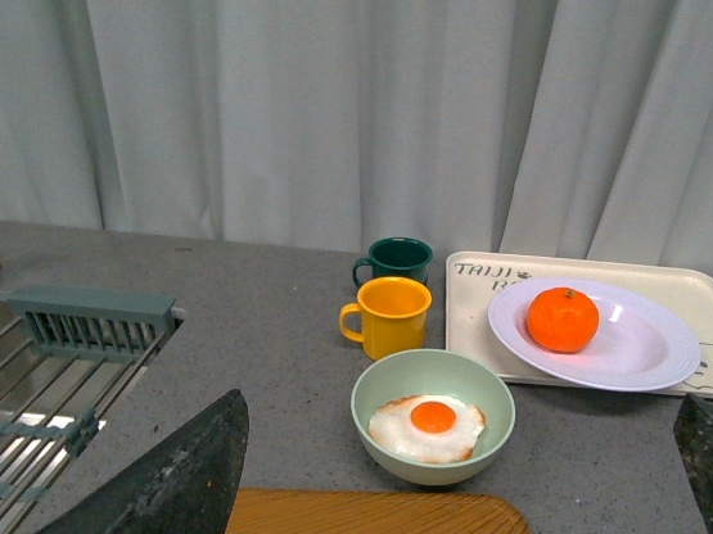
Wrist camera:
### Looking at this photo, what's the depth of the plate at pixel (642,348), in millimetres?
591 millimetres

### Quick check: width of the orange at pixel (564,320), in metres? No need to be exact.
0.08 metres

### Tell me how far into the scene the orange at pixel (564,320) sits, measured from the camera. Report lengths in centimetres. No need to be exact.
54 centimetres

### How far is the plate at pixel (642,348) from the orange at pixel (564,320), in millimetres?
124 millimetres

